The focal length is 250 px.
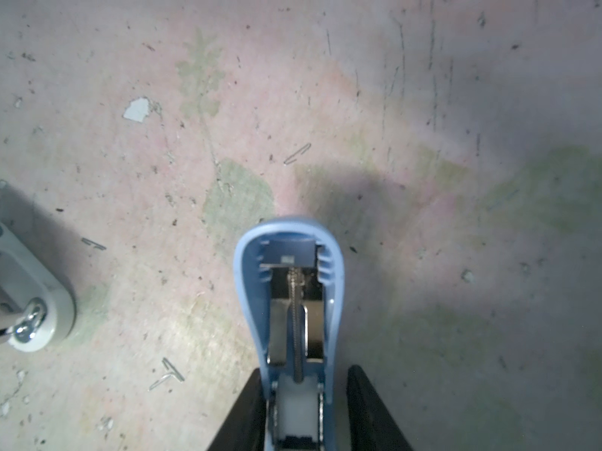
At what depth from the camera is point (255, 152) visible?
104mm

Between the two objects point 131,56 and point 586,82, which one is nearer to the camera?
point 586,82

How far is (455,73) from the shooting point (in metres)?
0.096

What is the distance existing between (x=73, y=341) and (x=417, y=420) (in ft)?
0.479

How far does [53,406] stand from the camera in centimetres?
11.1

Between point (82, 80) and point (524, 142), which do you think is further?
point (82, 80)

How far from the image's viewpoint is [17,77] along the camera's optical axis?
12.0 cm

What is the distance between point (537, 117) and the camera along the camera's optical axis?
0.092m

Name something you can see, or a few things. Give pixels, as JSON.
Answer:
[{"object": "blue stapler", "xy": [288, 292]}]

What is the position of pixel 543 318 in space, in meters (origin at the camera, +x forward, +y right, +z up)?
(0.088, 0.086, -0.031)

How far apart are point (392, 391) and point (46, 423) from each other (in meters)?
0.151

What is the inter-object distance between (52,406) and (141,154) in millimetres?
112

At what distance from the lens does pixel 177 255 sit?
0.106m

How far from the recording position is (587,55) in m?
0.091

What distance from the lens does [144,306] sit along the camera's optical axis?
10.7 cm

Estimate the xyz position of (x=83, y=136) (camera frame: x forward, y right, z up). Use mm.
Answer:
(115, -96, 36)

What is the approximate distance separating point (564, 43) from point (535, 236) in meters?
0.065
